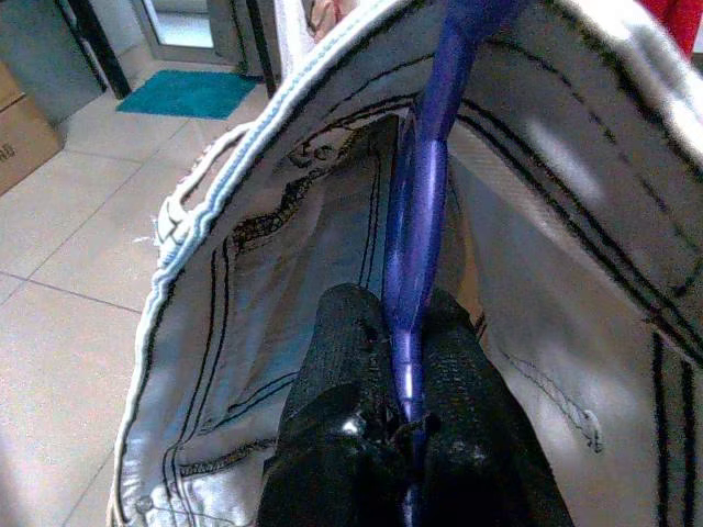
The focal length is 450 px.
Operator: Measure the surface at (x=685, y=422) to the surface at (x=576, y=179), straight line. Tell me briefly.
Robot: Measured point to point, the surface at (x=685, y=422) and the surface at (x=576, y=179) are 5.3 cm apart.
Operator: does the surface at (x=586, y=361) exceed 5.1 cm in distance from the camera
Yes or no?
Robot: yes
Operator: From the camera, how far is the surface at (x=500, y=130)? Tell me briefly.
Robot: In this image, the depth of the surface at (x=500, y=130) is roughly 8.1 cm.
